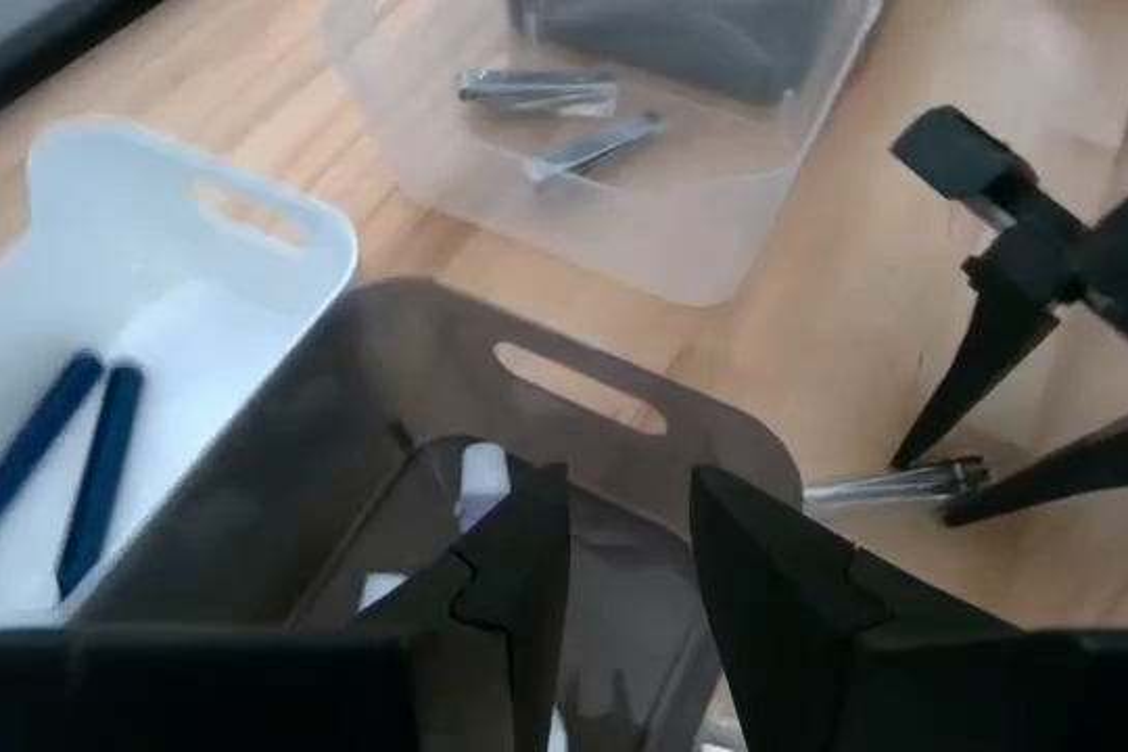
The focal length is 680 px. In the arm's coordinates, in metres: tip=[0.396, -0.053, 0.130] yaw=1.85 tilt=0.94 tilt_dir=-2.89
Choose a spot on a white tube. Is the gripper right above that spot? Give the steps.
White tube: pixel (479, 479)
Spot straight below the gripper: (594, 668)
Offset right in the image: about -0.040 m
Offset up in the image: about 0.057 m
Image right, in the arm's axes = (cos(yaw), sin(yaw)) = (cos(1.85), sin(1.85)) = (-0.276, 0.961)
Image up, in the arm's axes = (-sin(yaw), cos(yaw)) = (-0.961, -0.276)
Move = offset right * image right + offset up * image up = -0.040 * (-0.276, 0.961) + 0.057 * (-0.961, -0.276) = (-0.044, -0.054) m
New position = tip + move = (0.396, -0.053) + (-0.044, -0.054) = (0.352, -0.107) m
Distance to move = sqrt((-0.044)^2 + (-0.054)^2) = 0.070 m
Lined up (within 0.02 m)? 0.070 >= 0.02, so no
